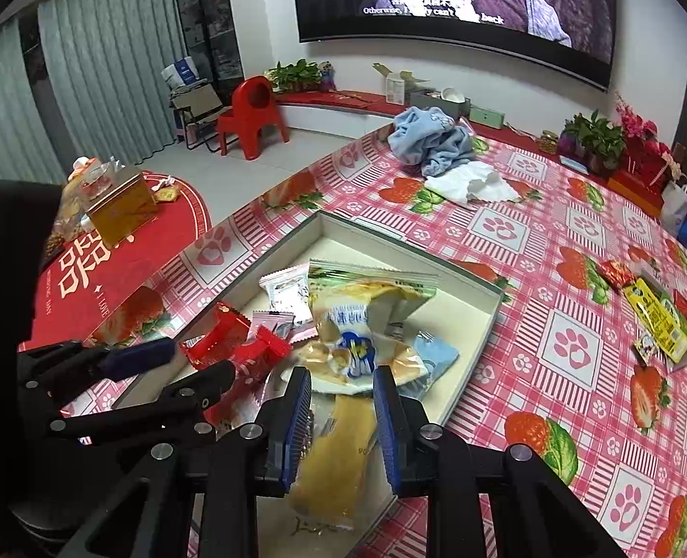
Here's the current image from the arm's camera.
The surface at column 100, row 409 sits 20 cm from the camera.
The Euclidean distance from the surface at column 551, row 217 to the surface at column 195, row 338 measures 47 cm.
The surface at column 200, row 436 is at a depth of 9 cm.
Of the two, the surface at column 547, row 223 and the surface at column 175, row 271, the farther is the surface at column 547, row 223.
